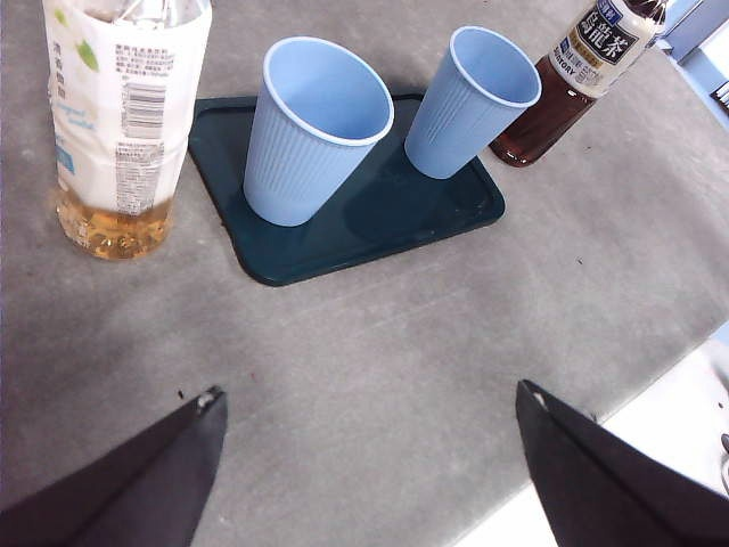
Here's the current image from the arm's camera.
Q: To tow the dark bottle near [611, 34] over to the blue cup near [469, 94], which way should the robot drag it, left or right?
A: left
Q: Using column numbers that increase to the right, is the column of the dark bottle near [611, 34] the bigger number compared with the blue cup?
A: yes
